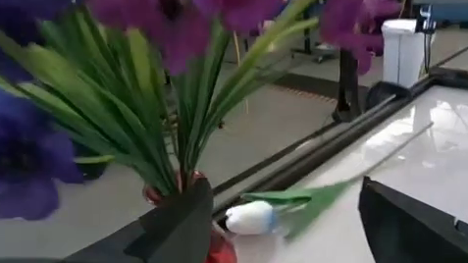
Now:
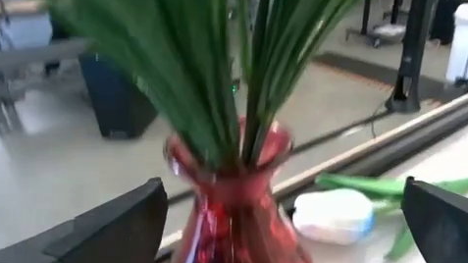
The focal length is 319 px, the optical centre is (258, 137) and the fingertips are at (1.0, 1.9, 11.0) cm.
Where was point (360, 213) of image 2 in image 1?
[264, 214]
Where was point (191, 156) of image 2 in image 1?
[157, 195]
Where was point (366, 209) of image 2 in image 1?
[268, 211]
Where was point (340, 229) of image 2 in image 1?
[253, 226]
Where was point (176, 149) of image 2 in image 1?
[148, 193]
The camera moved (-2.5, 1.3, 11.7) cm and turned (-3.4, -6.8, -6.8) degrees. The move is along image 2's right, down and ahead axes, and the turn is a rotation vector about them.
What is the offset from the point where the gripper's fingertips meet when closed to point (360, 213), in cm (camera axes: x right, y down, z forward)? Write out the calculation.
Same point in image 1: (264, 214)
Lens distortion: small
With the camera's turn undone = (264, 214) rotated by (3.4, 6.8, 6.8) degrees = (294, 197)
Shift in x = 294 - 360 = -66 px
Pixels from centre = 294 - 258 = 36 px
Depth = (focal length * move right - pixels from centre * move ahead) / shift = (319 * (-2.5) - 36 * 11.7) / (-66) = (-797.5 - 421.2) / (-66) = -1218.7 / (-66) = 18.5 cm
Right of the camera = (x - centre x) * depth / focal length = (360 - 258) * 18.5 / 319 = 5.9 cm
Down from the camera = (y - centre y) * depth / focal length = (213 - 137) * 18.5 / 319 = 4.4 cm
From the fingertips = (right, down, depth) - fingertips = (5.9, 4.4, 18.5) - (1.0, 1.9, 11.0) = (4.9, 2.5, 7.5) cm
Would closing now pinch that exact spot? no
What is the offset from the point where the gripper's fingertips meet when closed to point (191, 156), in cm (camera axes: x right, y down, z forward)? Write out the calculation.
Same point in image 1: (157, 195)
Lens distortion: small
With the camera's turn undone = (157, 195) rotated by (3.4, 6.8, 6.8) degrees = (193, 165)
Shift in y = 165 - 156 = 9 px, too small to triangulate
Depth ~ 9.6 cm
Right of the camera = (x - centre x) * depth / focal length = (191 - 258) * 9.6 / 319 = -2.0 cm
Down from the camera = (y - centre y) * depth / focal length = (156 - 137) * 9.6 / 319 = 0.6 cm
From the fingertips = (right, down, depth) - fingertips = (-2.0, 0.6, 9.6) - (1.0, 1.9, 11.0) = (-3.0, -1.3, -1.4) cm
Would closing now pinch that exact spot? maybe
